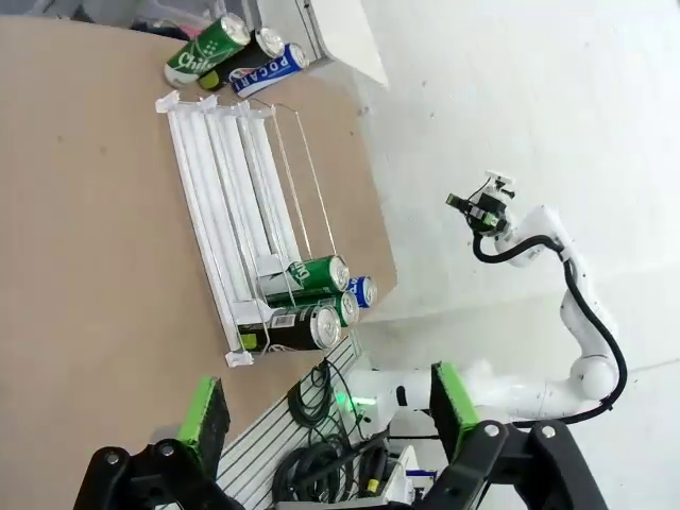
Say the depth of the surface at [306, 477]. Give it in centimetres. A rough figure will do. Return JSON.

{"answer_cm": 76}

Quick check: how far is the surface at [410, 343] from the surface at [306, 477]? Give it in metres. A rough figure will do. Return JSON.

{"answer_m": 1.49}

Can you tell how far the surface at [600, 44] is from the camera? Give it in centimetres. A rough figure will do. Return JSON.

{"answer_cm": 139}

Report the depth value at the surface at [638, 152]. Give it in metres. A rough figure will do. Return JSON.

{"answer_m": 1.44}

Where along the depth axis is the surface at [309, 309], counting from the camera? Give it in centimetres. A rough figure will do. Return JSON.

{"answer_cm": 46}

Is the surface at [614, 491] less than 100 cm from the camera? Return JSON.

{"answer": false}

